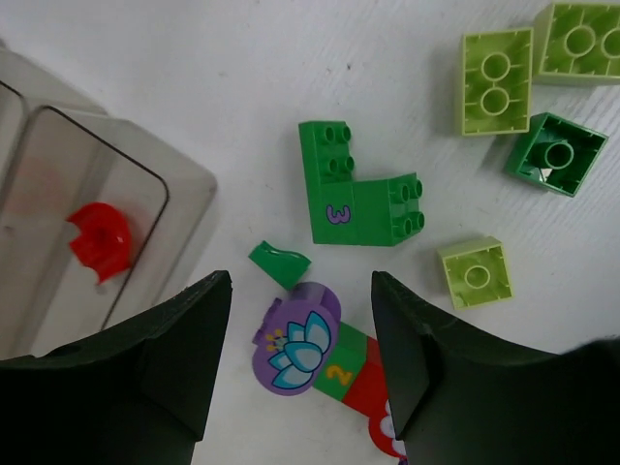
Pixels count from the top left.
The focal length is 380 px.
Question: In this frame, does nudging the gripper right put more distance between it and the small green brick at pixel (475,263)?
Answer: no

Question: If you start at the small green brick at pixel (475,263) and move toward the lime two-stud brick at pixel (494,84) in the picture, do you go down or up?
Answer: up

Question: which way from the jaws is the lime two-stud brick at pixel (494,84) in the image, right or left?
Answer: right

